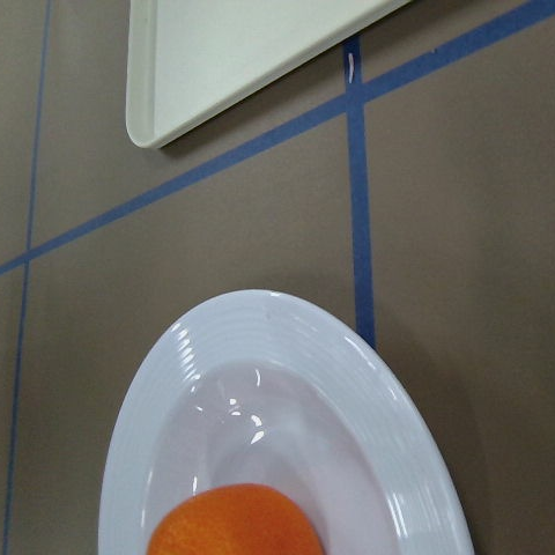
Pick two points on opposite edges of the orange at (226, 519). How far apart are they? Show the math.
True size ≈ 5.5 cm
Endpoints: (164, 519), (306, 519)
Size in the image = 306 − 164 = 142 px
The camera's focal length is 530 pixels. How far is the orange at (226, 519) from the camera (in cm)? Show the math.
Distance = focal length × true size / size in the image = 530 × 5.5 / 142 = 20.5 cm
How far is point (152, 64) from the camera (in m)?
0.376
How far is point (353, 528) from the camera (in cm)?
20.3
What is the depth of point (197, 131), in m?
0.336
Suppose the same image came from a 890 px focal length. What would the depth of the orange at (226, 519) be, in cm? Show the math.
Distance = focal length × true size / size in the image = 890 × 5.5 / 142 = 34.5 cm
